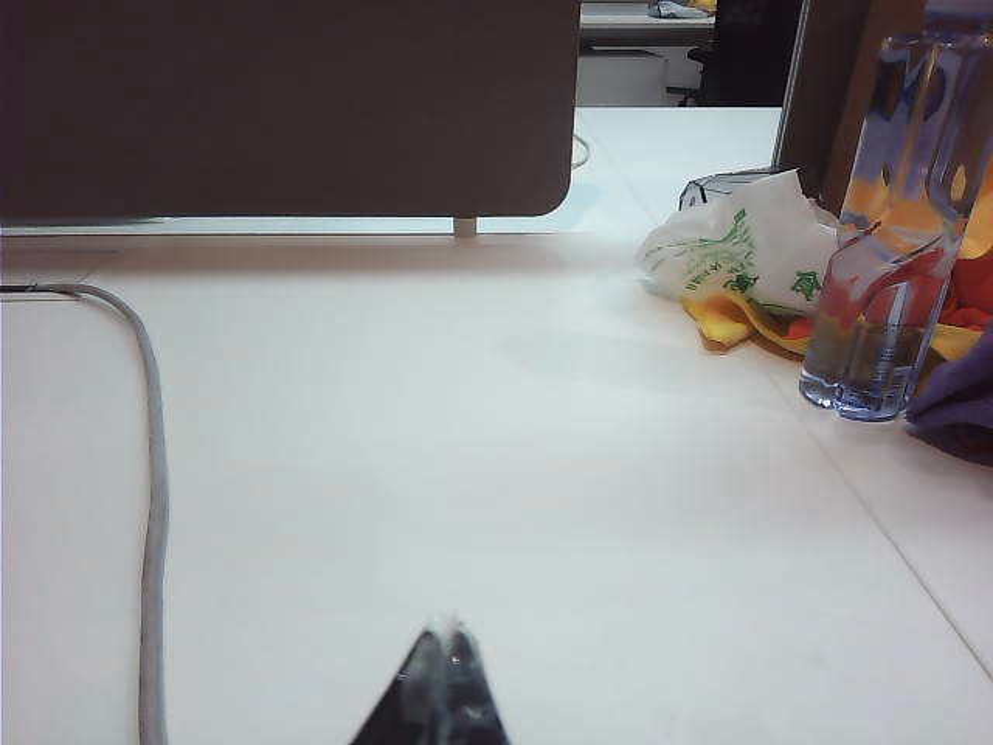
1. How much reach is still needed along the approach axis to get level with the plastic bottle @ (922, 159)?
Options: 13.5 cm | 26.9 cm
26.9 cm
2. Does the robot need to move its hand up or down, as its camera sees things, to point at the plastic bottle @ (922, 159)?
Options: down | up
up
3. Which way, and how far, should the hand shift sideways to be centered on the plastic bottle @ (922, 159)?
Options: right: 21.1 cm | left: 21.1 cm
right: 21.1 cm
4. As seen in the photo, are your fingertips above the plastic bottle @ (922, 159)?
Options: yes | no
no
